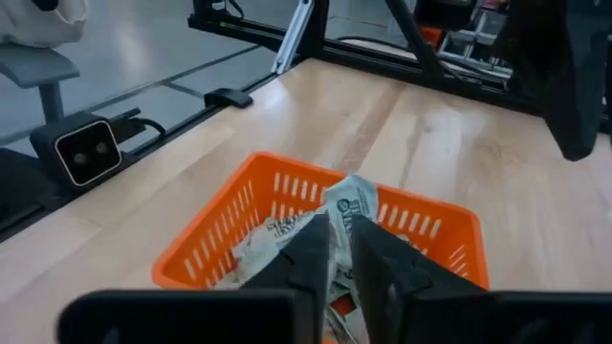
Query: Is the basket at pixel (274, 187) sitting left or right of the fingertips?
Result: left
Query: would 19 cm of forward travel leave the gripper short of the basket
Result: nope
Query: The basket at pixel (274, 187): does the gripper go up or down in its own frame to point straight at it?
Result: down
